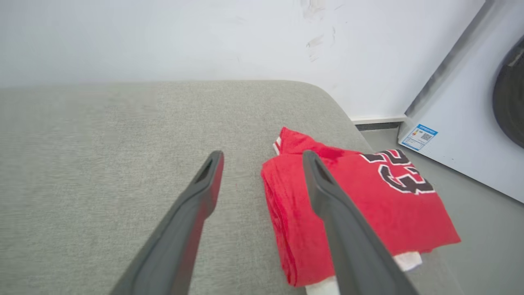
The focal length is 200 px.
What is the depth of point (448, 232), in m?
0.20
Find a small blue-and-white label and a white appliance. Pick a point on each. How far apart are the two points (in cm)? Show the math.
Small blue-and-white label: pixel (418, 137), depth ≈ 76.5 cm
White appliance: pixel (462, 135), depth ≈ 68.3 cm
Difference in the image plane ≈ 10.3 cm
Depth difference = 76.5 - 68.3 = 8.2 cm
Total distance = sqrt(difference in the image plane^2 + depth difference^2) = sqrt(10.3^2 + 8.2^2) = 13.2 cm
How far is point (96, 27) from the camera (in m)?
0.43
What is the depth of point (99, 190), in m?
0.20
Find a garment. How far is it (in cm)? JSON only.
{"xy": [389, 213], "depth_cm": 19.9}
